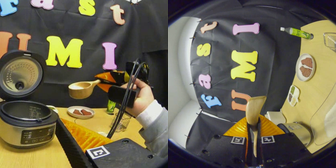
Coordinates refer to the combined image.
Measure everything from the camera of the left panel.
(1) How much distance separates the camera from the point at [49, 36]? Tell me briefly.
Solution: The scene depth at the point at [49, 36] is 1069 millimeters.
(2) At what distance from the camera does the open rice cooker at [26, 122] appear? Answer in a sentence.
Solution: Judging by eye, the open rice cooker at [26, 122] is 380 millimeters from the camera.
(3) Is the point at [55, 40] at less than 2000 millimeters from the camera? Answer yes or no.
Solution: Yes.
